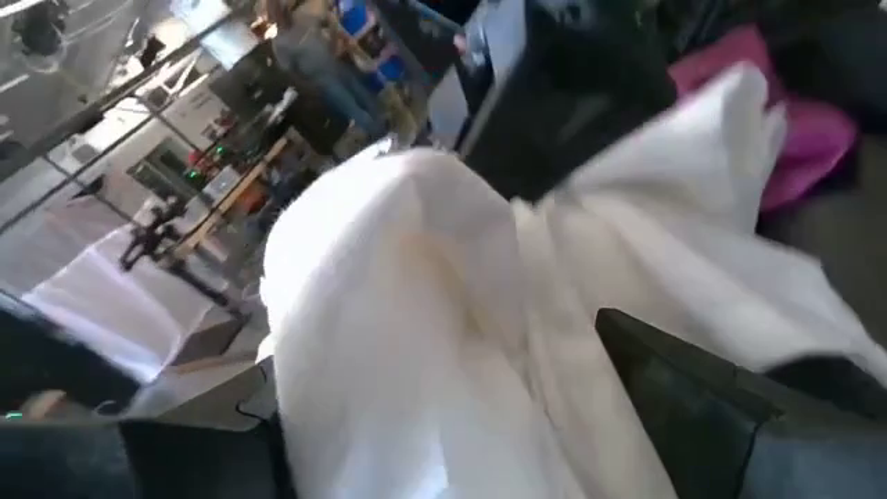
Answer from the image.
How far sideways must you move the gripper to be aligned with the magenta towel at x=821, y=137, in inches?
Estimate: 9 in to the right.
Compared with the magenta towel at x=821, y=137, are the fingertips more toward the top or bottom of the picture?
The fingertips are nearer the bottom of the picture than the magenta towel at x=821, y=137.
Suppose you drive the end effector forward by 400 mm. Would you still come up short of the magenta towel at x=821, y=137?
No
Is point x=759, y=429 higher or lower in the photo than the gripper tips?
In the photo, point x=759, y=429 appears lower than the gripper tips.
